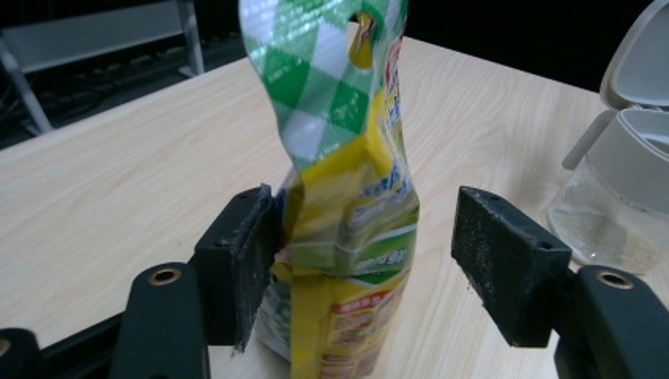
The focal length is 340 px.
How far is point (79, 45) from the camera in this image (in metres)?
1.371

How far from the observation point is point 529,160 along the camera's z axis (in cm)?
37.4

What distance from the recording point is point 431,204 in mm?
306

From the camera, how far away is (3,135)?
1.386m

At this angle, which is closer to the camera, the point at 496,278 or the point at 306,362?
the point at 496,278

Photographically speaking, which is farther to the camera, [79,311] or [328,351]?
[79,311]

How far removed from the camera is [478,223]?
9.1 centimetres

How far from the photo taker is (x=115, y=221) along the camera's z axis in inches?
10.22

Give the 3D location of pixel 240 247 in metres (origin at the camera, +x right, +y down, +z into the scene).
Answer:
(-0.019, 0.012, 0.070)

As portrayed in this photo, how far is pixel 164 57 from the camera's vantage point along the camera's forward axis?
2.036 metres

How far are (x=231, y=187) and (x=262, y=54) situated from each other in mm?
250

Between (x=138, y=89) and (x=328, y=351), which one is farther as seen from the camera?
(x=138, y=89)

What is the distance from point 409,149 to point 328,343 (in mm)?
271

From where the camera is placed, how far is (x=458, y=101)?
0.463 meters

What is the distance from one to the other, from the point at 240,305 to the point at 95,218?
0.824 feet

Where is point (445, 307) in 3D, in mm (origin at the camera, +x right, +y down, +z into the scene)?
(75, 80, 232)

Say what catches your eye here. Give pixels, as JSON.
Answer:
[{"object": "standing snack pouch", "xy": [352, 229]}]

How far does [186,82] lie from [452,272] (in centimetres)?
38.3
